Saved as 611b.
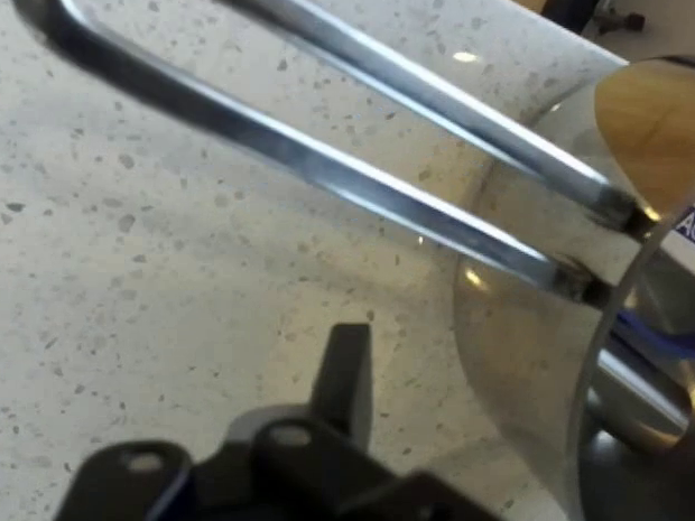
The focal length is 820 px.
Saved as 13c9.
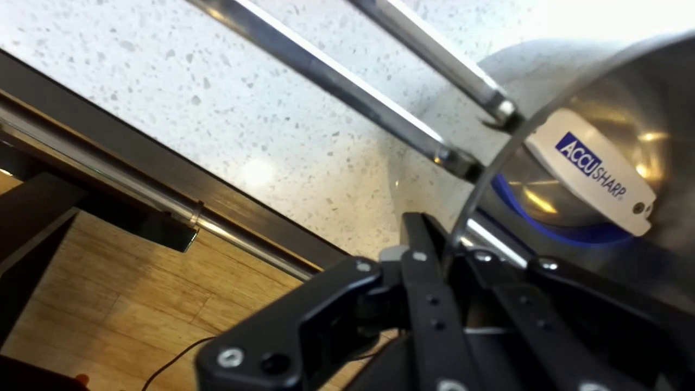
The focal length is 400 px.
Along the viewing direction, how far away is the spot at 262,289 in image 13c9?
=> 1316 millimetres
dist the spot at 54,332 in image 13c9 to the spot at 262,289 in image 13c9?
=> 630 millimetres
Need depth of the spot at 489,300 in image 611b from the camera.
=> 247 millimetres
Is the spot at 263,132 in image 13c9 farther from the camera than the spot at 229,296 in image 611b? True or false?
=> False
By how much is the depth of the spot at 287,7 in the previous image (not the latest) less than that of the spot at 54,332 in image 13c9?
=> 1084 millimetres
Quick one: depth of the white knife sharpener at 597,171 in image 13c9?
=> 199 millimetres
